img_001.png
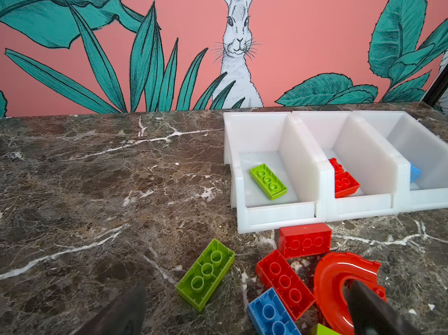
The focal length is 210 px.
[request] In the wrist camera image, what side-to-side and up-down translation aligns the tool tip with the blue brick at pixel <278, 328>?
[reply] right: 34 mm, down: 129 mm
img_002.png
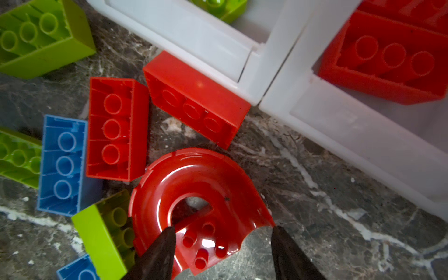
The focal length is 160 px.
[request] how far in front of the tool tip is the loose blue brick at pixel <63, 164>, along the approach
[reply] 34 mm
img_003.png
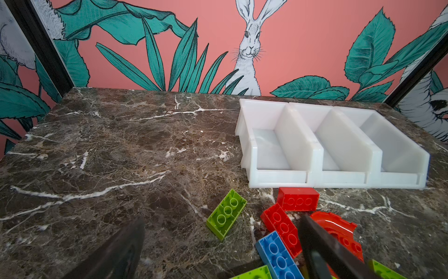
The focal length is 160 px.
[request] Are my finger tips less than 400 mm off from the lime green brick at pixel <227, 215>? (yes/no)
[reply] yes
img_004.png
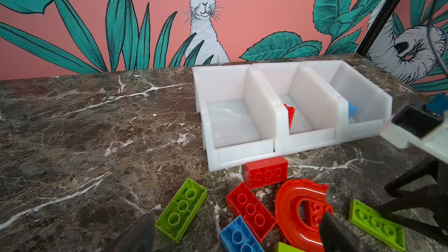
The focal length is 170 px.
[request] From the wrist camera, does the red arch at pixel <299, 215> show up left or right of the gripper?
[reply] right
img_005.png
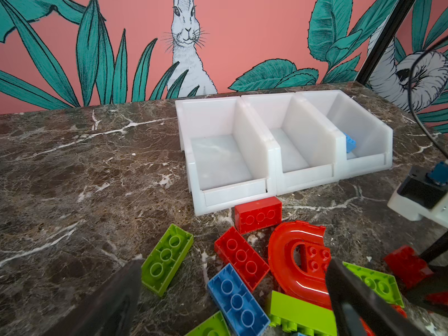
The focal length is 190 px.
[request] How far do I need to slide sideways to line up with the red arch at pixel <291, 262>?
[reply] right: 74 mm
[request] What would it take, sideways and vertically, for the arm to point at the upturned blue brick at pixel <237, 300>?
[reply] right: 7 mm, down: 120 mm
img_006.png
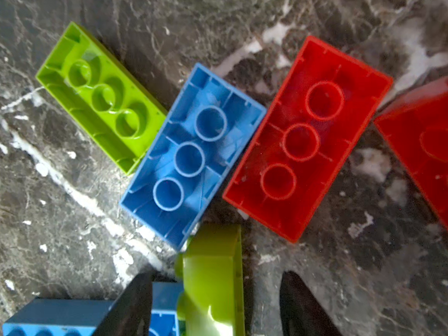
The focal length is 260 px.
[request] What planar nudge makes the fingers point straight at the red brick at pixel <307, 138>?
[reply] right: 37 mm, up: 43 mm
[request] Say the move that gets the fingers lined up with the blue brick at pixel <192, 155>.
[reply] left: 7 mm, up: 31 mm
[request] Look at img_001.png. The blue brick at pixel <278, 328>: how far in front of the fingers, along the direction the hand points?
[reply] 56 mm
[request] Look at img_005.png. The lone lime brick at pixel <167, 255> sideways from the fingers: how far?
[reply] left: 74 mm
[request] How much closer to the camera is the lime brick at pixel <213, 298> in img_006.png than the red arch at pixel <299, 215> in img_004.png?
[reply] 141 mm
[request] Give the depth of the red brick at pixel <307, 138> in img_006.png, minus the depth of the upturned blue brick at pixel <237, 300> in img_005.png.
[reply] -97 mm
